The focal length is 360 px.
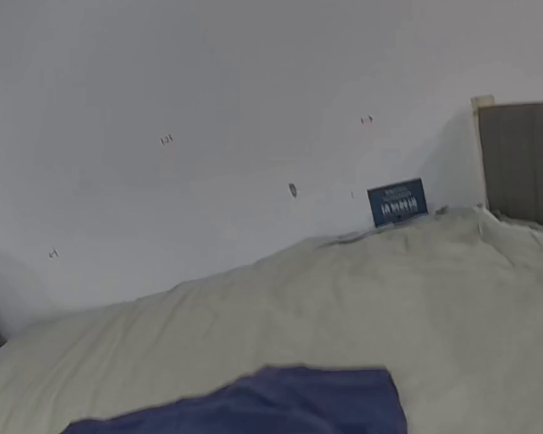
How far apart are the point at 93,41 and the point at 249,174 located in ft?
2.431

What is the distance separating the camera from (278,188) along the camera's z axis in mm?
1137

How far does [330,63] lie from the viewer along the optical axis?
103.1cm

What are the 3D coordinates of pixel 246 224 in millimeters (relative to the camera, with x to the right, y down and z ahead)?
(-83, 23, 1174)

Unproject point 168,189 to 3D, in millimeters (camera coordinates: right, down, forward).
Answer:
(-340, -101, 1178)

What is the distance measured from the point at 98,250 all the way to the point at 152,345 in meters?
0.657

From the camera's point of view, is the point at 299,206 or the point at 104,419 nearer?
the point at 104,419

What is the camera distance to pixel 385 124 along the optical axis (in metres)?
1.050

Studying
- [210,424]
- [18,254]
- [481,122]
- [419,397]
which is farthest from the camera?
[18,254]

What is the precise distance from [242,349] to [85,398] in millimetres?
358

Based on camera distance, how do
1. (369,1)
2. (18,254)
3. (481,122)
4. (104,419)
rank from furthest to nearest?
(18,254)
(369,1)
(481,122)
(104,419)

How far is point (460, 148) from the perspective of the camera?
1029 millimetres

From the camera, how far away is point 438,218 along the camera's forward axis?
0.962m

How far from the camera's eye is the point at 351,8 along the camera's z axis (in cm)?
98.0

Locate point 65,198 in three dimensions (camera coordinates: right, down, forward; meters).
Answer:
(-0.771, -0.110, 1.232)

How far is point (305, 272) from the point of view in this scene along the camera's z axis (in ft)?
2.862

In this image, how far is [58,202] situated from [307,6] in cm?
108.0

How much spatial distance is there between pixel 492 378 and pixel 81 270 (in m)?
1.397

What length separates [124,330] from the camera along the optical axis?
3.023 ft

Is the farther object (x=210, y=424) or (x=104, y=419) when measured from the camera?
(x=104, y=419)

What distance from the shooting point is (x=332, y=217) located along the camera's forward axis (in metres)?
1.133

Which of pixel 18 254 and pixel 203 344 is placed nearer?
pixel 203 344

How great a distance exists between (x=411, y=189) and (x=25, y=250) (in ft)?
4.962
